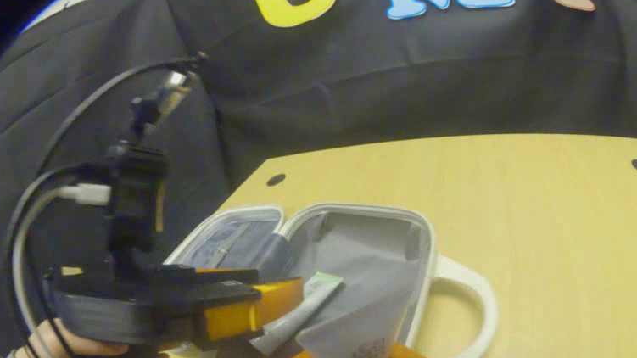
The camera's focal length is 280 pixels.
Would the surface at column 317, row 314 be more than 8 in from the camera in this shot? yes
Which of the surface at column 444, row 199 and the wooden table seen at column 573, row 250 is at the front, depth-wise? The nearer one is the wooden table seen at column 573, row 250.
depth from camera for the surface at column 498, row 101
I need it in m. Roughly 0.600 m from the viewpoint.
